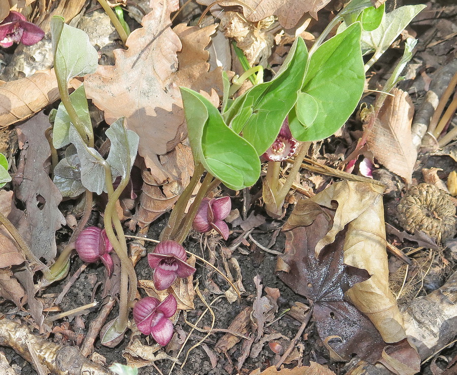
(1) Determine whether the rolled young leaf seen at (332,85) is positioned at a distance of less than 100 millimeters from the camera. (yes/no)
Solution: no
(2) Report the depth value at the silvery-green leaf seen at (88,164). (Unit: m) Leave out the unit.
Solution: 0.27
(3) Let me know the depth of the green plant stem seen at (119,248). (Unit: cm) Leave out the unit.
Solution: 27
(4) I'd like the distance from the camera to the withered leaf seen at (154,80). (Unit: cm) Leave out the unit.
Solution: 31
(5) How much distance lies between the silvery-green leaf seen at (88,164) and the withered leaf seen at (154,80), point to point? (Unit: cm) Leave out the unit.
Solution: 6
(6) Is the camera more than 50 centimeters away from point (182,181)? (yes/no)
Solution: no
